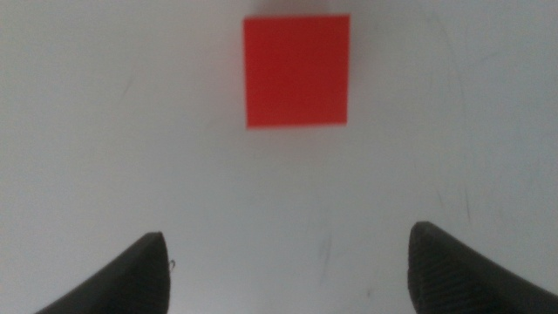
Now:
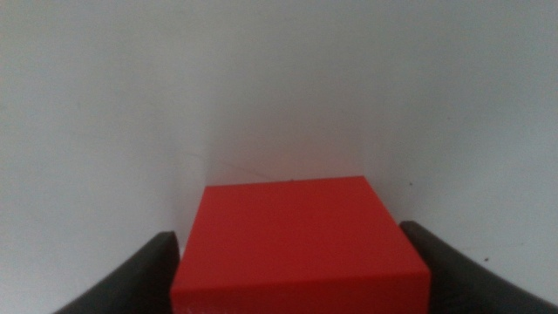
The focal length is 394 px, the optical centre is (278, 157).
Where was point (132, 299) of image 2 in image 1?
on the gripper
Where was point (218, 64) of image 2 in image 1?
out of view
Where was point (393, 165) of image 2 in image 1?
out of view
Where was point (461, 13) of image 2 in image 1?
out of view
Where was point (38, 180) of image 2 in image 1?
out of view
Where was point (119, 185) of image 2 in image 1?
out of view
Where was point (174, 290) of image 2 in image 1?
on the gripper
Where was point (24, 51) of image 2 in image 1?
out of view
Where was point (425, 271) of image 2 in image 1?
on the gripper
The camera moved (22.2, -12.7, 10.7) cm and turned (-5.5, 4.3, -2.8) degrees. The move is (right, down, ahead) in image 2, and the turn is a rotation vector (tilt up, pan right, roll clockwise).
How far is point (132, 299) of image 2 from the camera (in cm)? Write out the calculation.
Same point in image 1: it moves with the camera, so can't triangulate
Estimated depth: about 8.5 cm
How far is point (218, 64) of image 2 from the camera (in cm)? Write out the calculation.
Same point in image 1: out of view, so can't triangulate
Estimated depth: about 11.2 cm
